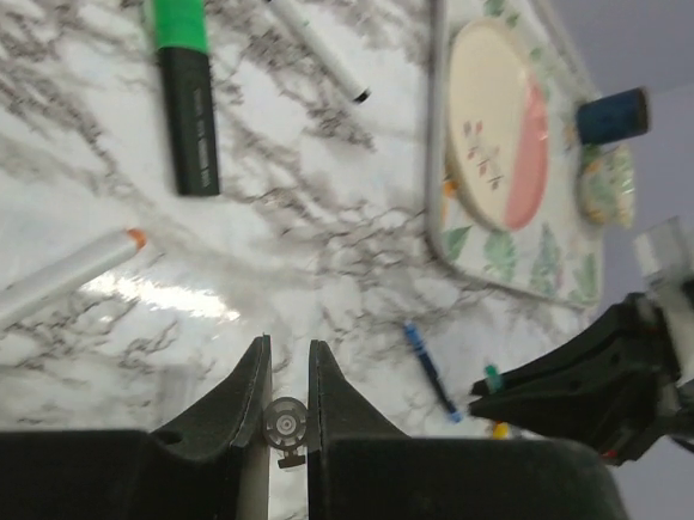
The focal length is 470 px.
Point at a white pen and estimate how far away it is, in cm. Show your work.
Pixel: (36, 293)
Edges: (24, 278), (40, 309)
Size in pixels = √((40 - 24)² + (309 - 278)²) = 35 px
Real size ≈ 1.4 cm
Depth = focal length × real size / size in pixels = 470 × 1.4 / 35 = 18.8 cm
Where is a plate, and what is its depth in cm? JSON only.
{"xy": [497, 132], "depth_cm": 47.0}
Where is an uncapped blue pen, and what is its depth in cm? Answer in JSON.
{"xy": [430, 369], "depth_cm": 38.9}
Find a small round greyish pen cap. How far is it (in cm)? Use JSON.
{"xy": [285, 423], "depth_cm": 10.7}
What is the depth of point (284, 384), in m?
0.29
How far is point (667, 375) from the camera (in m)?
0.25
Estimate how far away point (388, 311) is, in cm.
36.3
